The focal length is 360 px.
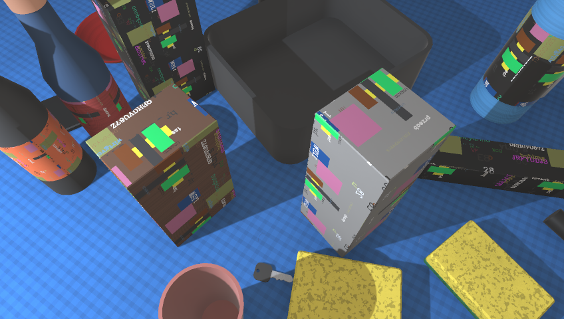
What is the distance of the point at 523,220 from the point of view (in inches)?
17.37

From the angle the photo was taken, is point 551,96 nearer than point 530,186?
No

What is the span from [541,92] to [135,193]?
492 mm

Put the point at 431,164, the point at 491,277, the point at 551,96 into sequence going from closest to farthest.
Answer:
the point at 491,277 → the point at 431,164 → the point at 551,96

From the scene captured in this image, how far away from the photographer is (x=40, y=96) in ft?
1.737

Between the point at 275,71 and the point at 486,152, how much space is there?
0.315 m

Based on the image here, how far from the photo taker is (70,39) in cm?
34.3

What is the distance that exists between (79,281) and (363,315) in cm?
31.2

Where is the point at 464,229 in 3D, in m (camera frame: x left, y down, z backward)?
(-0.209, 0.080, -0.408)

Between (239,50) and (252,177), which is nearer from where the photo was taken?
(252,177)

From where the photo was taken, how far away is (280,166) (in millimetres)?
476

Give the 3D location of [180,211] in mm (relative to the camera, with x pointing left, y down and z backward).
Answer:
(104, 53, -367)

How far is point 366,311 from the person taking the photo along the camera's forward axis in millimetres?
362

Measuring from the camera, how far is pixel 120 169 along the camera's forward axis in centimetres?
28.6

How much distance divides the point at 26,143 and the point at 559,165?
1.962 feet

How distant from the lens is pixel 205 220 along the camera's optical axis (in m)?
0.429

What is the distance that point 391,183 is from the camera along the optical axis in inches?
9.89
